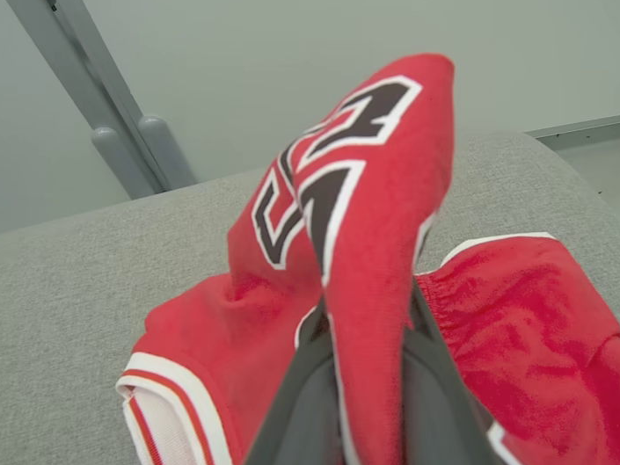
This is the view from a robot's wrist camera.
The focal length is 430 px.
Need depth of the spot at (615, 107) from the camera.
roughly 80.8cm

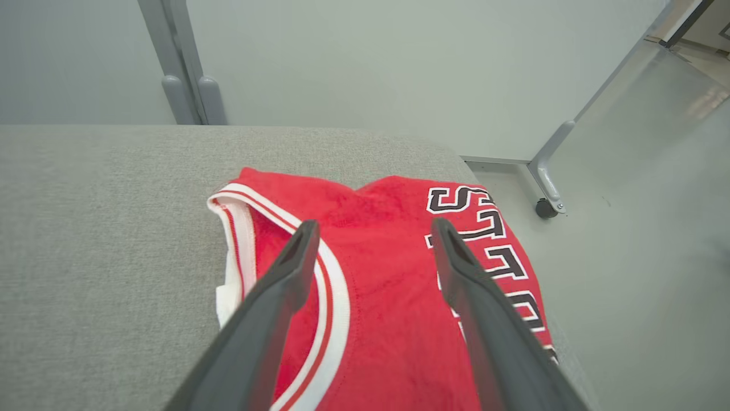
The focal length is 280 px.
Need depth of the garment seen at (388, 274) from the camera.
roughly 19.0cm

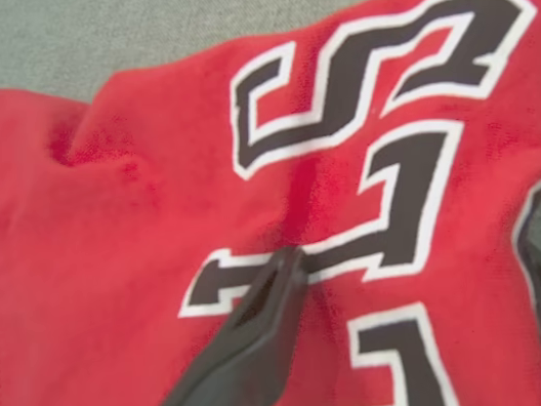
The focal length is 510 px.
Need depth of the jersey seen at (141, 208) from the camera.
roughly 13.1cm

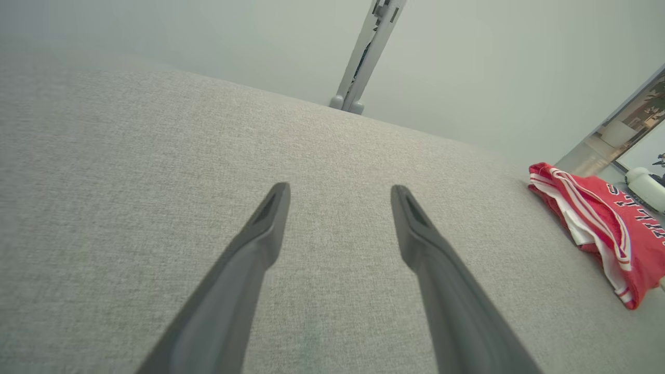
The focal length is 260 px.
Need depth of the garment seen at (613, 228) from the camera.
roughly 32.6cm

